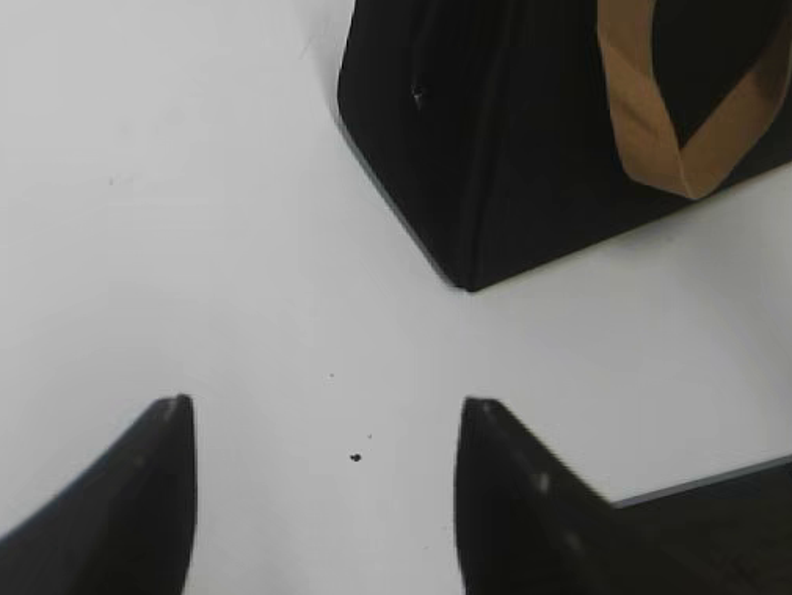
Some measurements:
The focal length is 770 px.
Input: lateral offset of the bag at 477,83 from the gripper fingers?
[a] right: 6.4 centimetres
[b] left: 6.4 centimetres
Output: [a] right: 6.4 centimetres
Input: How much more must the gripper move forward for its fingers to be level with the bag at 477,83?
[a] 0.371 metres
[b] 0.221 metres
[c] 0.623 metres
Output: [b] 0.221 metres
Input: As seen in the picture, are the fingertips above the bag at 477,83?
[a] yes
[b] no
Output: [b] no
